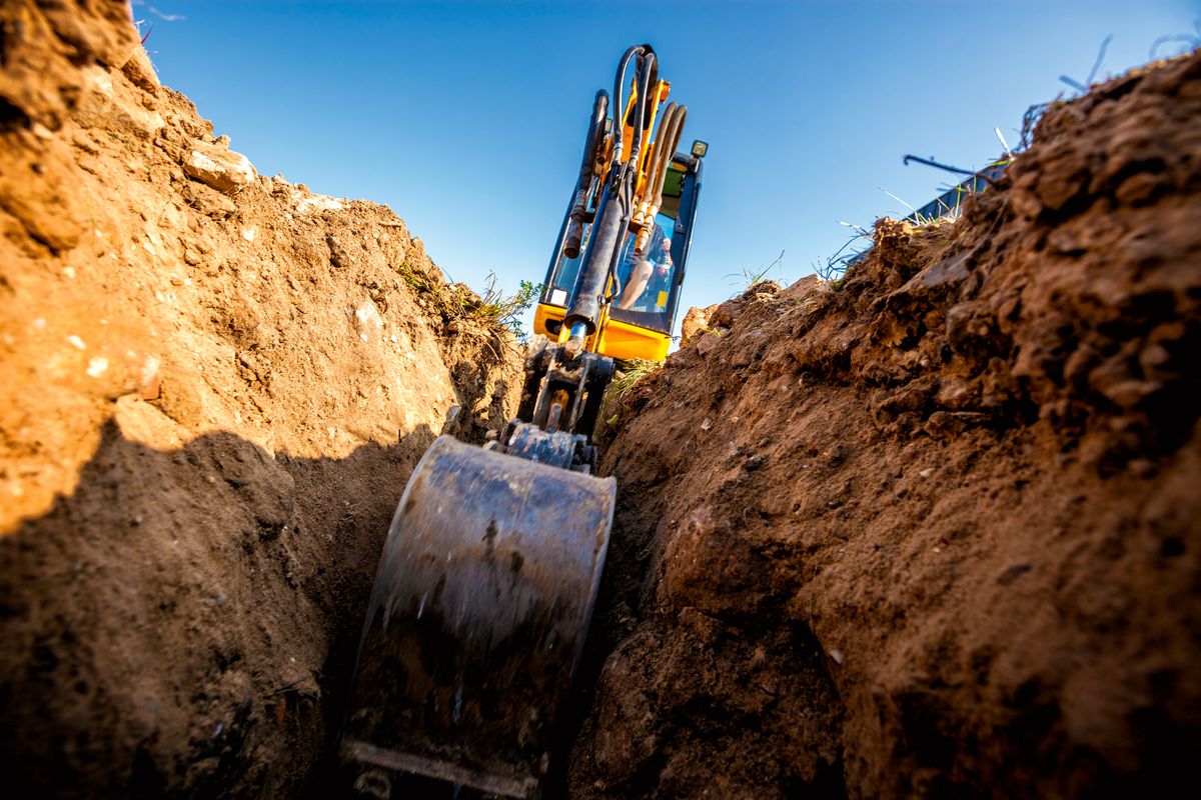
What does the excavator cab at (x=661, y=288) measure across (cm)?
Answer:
101.9
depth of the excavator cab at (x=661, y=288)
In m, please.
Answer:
4.362
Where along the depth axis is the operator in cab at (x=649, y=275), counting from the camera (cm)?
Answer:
428.3
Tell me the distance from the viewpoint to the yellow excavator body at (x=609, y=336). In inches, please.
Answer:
160.1
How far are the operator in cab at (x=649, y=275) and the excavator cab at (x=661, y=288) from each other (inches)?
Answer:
5.8
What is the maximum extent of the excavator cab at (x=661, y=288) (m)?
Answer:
1.643
